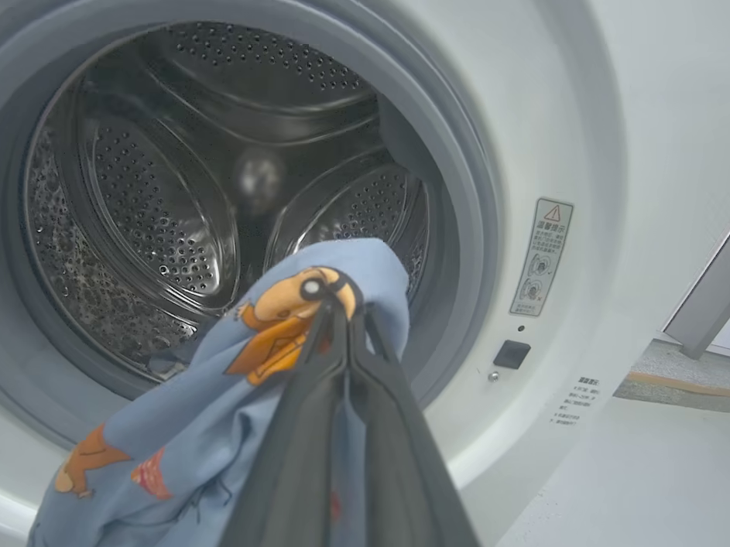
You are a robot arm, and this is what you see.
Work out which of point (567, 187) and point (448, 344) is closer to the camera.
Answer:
Point (567, 187).
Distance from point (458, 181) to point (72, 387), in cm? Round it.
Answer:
Approx. 32 centimeters.
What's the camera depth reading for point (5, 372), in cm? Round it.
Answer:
Approx. 24 centimeters.
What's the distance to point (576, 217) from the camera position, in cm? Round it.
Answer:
Approx. 25 centimeters.
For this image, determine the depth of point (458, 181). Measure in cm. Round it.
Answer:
Approx. 22 centimeters.
